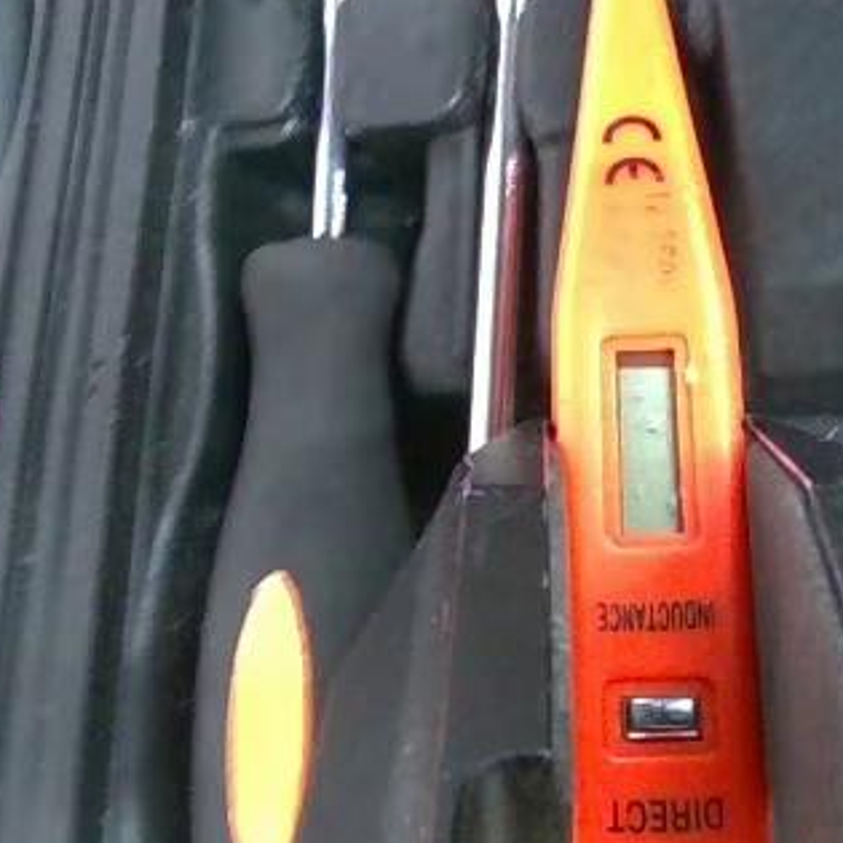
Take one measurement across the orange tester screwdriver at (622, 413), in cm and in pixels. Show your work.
True size: about 1.7 cm
Edges: (552, 416), (742, 410)
Apparent size = sqrt((742 - 552)^2 + (416 - 410)^2) = 190 px
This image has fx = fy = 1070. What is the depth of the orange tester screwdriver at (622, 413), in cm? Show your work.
Distance from the camera = focal length * true size / apparent size = 1070 * 1.7 / 190 = 9.6 cm
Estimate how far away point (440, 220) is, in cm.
12.3
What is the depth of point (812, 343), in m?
0.107
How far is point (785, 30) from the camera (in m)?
0.115
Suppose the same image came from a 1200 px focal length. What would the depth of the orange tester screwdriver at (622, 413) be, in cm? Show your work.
Distance from the camera = focal length * true size / apparent size = 1200 * 1.7 / 190 = 10.7 cm
